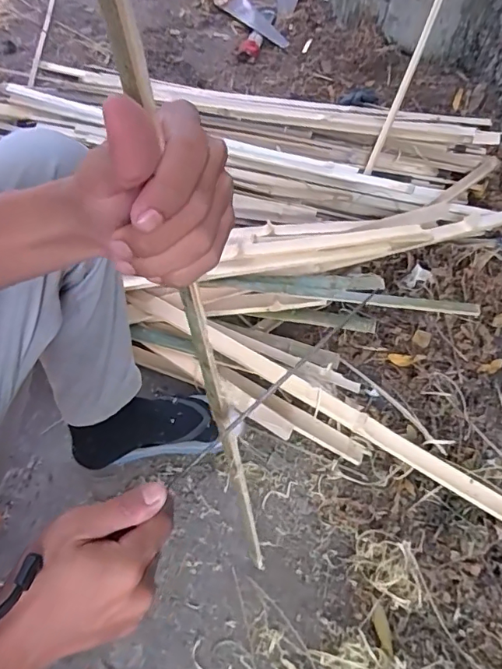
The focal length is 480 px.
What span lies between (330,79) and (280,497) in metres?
1.07

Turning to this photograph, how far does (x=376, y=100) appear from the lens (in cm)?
121.1

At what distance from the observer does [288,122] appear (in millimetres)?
1100

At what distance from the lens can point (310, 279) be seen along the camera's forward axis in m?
0.85

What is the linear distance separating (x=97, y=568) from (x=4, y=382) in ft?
0.60

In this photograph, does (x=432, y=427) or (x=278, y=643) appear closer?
(x=278, y=643)

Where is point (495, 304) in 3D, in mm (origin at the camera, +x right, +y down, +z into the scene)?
(450, -56, 895)

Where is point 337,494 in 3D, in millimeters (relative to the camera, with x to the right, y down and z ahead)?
(134, 248, 756)

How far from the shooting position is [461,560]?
66.7 cm

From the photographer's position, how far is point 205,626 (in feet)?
2.13

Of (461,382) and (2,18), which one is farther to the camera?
(2,18)

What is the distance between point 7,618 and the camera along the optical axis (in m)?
0.29

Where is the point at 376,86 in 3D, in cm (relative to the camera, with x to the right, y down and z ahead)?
(32.5, -64.5, 125.5)

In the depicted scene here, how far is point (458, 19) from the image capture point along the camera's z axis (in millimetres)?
1320

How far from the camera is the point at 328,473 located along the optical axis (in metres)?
0.77

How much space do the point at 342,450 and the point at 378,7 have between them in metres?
1.21

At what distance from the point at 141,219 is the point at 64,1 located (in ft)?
6.00

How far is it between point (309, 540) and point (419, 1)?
1.36 metres

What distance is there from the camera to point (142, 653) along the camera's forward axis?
2.044ft

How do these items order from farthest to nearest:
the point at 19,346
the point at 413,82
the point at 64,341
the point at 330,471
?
1. the point at 413,82
2. the point at 330,471
3. the point at 64,341
4. the point at 19,346

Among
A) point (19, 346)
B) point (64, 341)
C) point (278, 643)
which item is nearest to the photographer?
point (19, 346)

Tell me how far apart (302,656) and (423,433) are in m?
0.36

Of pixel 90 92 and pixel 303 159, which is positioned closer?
pixel 303 159
